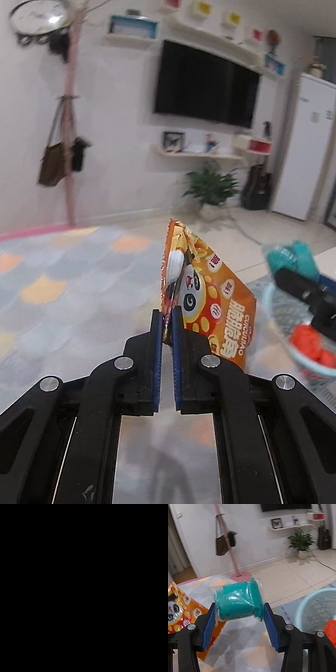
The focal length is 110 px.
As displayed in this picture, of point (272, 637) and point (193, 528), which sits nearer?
point (272, 637)

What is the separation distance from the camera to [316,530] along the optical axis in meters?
1.744

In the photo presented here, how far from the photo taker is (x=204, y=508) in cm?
116.3

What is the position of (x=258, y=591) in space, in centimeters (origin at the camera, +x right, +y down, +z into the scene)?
(0.6, 0.4, 10.8)

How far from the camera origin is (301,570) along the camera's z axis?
5.017 ft

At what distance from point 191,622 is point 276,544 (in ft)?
6.164

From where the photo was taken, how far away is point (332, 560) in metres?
1.546

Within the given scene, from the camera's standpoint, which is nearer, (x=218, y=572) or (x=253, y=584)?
(x=253, y=584)

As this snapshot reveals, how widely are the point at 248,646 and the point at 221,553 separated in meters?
1.332

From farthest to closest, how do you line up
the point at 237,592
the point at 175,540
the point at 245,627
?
1. the point at 175,540
2. the point at 245,627
3. the point at 237,592

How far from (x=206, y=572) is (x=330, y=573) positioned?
6.506ft

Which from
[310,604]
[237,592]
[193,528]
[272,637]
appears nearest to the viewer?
[272,637]

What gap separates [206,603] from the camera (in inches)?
10.70

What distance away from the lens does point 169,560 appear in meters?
2.392

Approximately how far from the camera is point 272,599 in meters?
1.230

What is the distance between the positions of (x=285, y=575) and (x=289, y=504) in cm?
118.1

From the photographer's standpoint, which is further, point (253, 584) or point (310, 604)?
point (310, 604)

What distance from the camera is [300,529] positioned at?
1.659 meters

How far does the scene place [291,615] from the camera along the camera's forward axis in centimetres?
56.4

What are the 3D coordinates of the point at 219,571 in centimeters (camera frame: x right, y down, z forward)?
(-54.7, -27.8, 178.6)

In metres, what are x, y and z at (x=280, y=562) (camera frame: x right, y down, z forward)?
(0.499, -0.441, 1.846)

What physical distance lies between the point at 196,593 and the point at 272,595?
1.056 m

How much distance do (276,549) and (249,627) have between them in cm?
181.1
